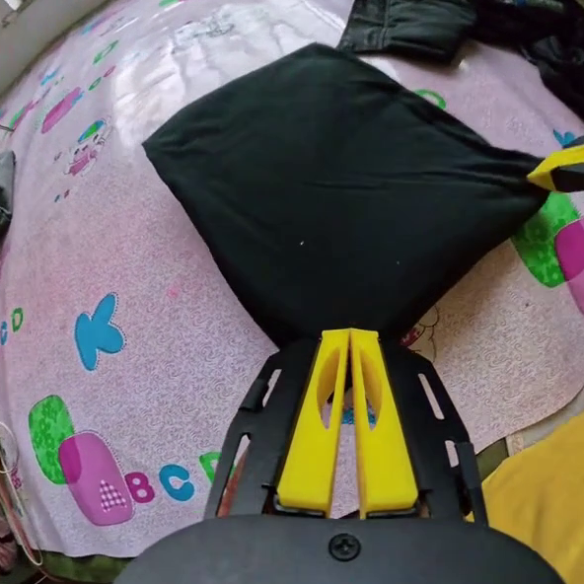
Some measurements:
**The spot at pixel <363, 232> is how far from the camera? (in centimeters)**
20.8

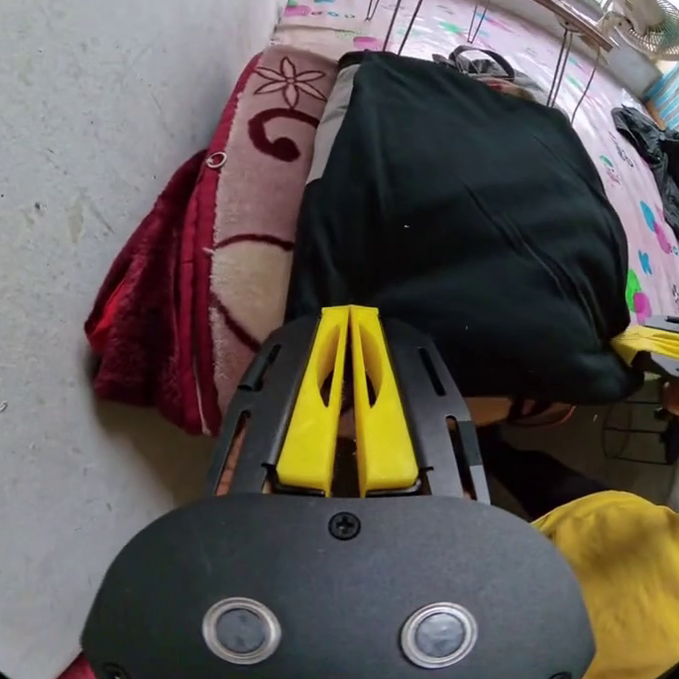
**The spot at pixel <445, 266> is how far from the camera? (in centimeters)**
18.9

